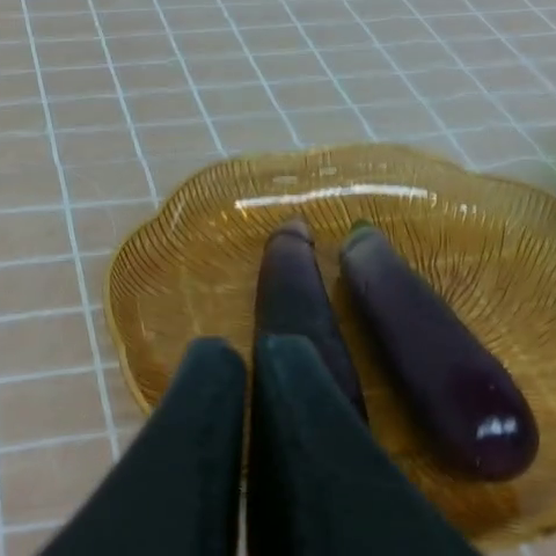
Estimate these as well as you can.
The camera sees the eggplant at (452, 380) at a depth of 412 mm.
The estimated width of the eggplant at (452, 380) is 38 mm.
